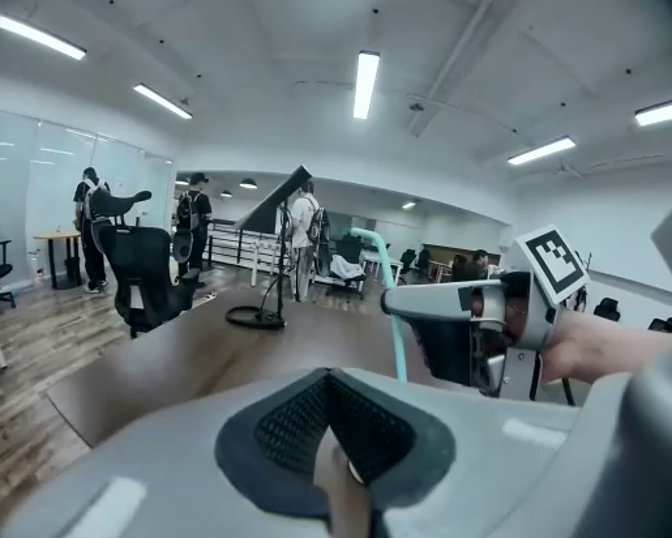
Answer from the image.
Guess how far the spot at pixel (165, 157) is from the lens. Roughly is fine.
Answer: 301 cm
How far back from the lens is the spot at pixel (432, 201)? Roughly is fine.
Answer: 368 cm
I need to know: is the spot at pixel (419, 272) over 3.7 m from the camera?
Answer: yes
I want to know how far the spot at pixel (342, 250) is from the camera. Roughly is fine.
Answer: 352 cm
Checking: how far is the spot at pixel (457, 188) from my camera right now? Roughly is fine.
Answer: 353 cm
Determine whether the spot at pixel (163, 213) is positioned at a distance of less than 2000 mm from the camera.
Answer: no
